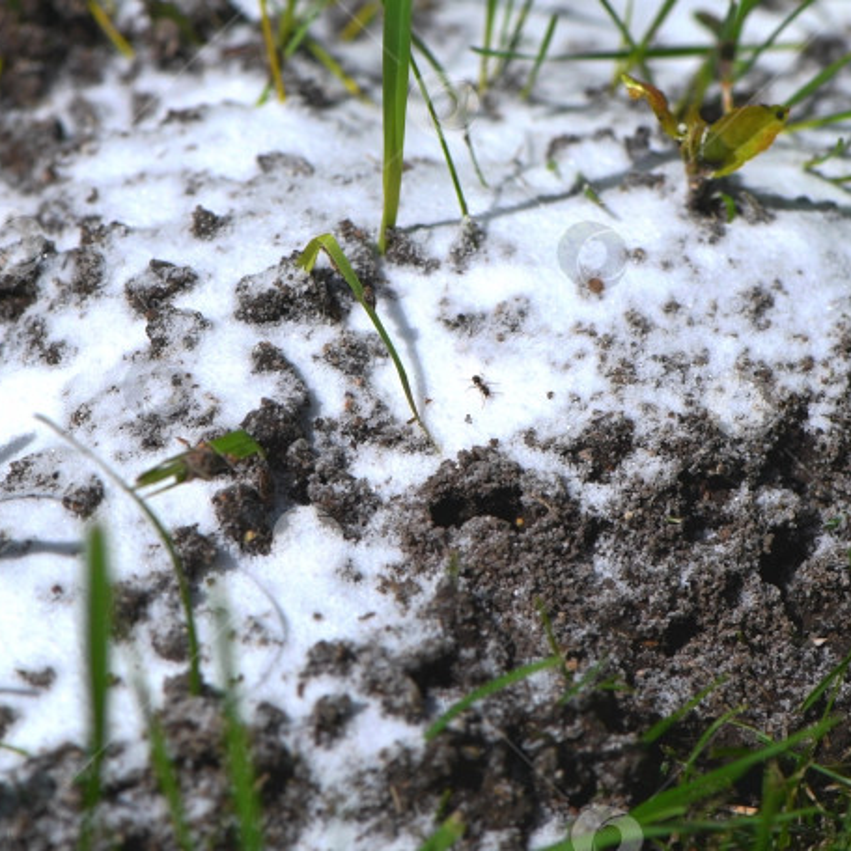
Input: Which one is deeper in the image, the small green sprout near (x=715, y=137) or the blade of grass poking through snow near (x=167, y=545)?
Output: small green sprout
